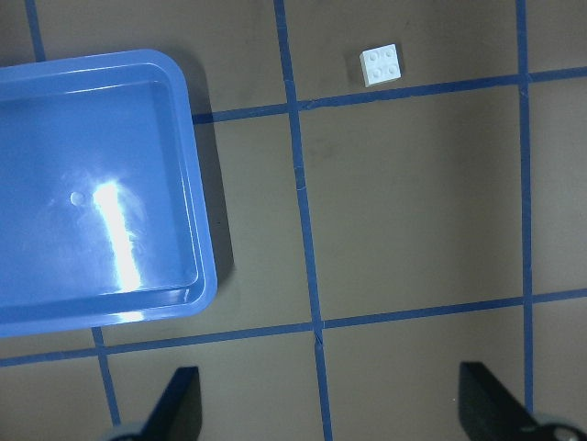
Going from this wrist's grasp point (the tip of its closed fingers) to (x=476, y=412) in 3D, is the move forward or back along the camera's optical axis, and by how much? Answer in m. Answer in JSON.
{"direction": "back", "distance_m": 0.028}

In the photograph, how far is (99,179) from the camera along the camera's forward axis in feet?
1.458

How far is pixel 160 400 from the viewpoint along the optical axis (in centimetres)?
12.3

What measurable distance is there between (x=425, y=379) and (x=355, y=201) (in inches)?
8.93

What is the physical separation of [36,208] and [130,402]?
0.800 ft

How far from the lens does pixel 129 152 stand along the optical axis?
17.33 inches

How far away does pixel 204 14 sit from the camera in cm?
42.0

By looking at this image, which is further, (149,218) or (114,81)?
(149,218)

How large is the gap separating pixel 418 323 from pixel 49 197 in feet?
1.395

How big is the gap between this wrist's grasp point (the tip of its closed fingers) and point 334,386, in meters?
0.361

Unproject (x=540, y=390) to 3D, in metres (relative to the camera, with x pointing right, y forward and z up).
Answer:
(0.286, 0.500, -0.204)

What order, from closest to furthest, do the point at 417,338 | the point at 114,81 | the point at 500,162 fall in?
the point at 114,81 → the point at 500,162 → the point at 417,338

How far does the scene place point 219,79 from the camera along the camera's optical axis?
43.1cm

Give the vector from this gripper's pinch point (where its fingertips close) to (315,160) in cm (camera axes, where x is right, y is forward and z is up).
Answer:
(0.6, 28.7, 12.0)

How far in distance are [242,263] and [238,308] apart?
5.2cm

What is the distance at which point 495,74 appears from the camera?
0.435 m

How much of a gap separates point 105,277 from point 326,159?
0.272 meters

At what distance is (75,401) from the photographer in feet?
1.607

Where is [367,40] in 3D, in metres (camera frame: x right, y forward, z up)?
(0.069, 0.427, 0.178)

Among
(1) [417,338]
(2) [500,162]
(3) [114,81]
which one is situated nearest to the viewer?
(3) [114,81]

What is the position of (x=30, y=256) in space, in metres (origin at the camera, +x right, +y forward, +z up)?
(-0.290, 0.457, -0.042)

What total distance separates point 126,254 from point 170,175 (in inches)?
3.92

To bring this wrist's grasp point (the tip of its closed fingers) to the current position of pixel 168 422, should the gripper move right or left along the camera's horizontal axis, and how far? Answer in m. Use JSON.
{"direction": "left", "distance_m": 0.045}

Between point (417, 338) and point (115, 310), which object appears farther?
point (417, 338)

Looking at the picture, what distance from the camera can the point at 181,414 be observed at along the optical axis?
12.1 centimetres

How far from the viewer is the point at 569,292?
479 millimetres

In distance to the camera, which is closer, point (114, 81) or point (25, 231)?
point (114, 81)
